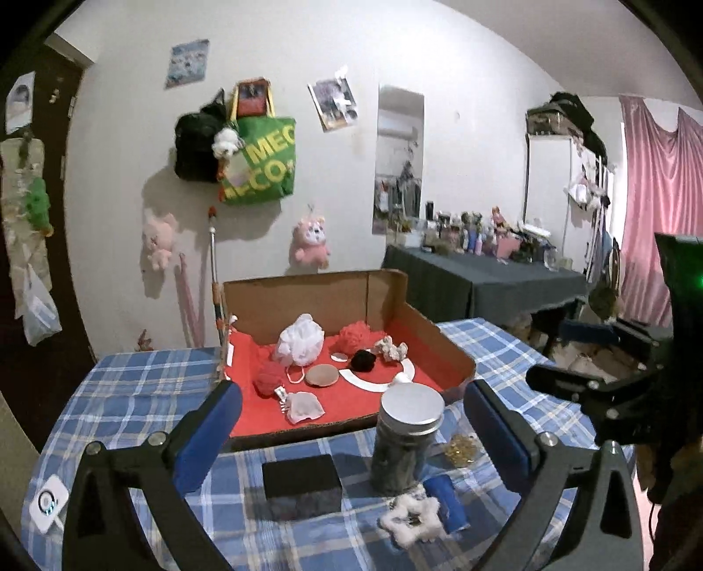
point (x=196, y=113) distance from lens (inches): 28.2
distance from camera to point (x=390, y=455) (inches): 8.6
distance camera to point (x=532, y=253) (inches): 55.0
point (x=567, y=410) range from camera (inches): 12.8
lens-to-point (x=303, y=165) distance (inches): 45.9
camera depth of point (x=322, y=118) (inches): 43.0
